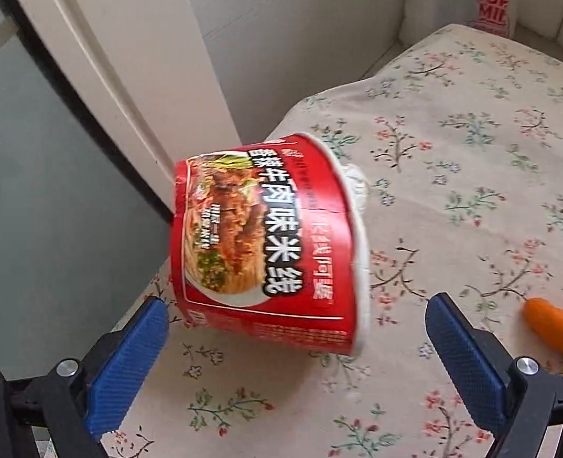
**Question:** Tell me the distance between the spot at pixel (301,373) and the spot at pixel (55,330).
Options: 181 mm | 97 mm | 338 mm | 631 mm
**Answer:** 181 mm

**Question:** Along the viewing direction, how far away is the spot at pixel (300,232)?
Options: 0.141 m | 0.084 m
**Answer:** 0.141 m

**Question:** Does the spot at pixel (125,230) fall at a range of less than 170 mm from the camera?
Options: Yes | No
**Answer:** No

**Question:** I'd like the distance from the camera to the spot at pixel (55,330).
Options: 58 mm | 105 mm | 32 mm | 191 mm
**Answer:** 191 mm

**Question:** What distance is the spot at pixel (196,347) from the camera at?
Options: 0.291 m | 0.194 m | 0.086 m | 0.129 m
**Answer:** 0.194 m

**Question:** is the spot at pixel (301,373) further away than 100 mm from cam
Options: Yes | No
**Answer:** Yes

